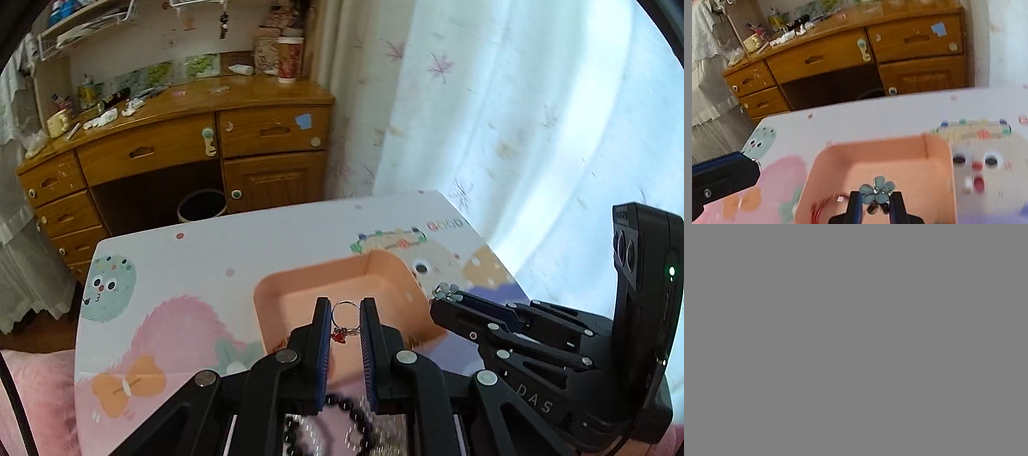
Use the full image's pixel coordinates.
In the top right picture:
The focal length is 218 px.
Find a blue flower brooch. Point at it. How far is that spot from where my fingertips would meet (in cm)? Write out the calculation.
Where the fingertips would meet: at (877, 200), depth: about 12.9 cm
Blue flower brooch: at (877, 190), depth: about 13.2 cm
Forward = object depth - fingertip depth = 13.2 - 12.9 = 0.3 cm
Right of the fingertips: about 0.0 cm
Down from the fingertips: about -0.6 cm
Total distance = sqrt(forward^2 + right^2 + down^2) = sqrt(0.3^2 + 0.0^2 + (-0.6)^2) = 0.7 cm
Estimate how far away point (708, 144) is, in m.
1.235
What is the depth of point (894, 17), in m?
0.650
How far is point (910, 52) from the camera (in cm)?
73.7
